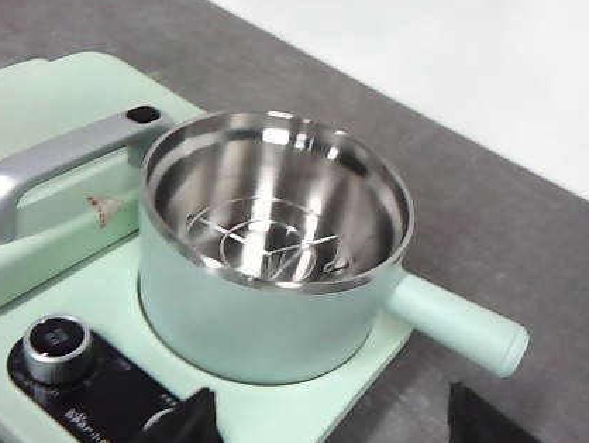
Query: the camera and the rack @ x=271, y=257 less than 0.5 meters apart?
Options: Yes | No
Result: Yes
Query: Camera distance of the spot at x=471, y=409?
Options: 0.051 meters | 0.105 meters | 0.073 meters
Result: 0.105 meters
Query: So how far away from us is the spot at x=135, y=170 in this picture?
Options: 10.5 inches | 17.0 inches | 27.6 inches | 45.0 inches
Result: 17.0 inches
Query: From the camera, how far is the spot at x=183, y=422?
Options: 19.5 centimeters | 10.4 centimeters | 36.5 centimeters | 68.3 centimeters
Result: 10.4 centimeters
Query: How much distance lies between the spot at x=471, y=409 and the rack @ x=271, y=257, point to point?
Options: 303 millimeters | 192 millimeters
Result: 303 millimeters
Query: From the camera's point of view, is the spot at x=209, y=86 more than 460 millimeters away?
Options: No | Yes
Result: Yes
